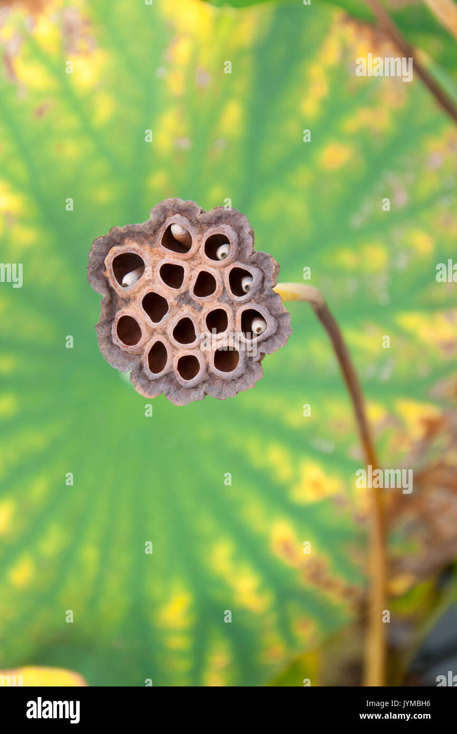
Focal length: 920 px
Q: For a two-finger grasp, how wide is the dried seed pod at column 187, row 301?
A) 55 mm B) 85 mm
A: B
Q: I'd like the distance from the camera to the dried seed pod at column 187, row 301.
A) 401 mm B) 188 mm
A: A
